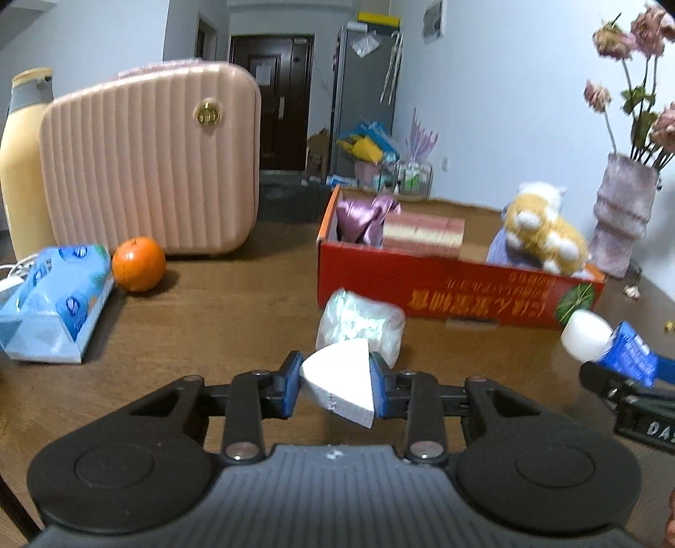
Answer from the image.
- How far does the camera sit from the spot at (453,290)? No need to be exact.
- around 28 cm
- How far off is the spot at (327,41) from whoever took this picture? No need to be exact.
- around 351 cm
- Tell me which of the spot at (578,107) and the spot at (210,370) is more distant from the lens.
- the spot at (578,107)
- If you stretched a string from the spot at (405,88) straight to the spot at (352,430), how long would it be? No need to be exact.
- around 279 cm
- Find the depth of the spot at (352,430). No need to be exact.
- around 19 cm
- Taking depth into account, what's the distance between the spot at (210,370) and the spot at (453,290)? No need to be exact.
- around 22 cm
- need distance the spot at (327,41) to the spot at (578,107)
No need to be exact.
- around 412 cm
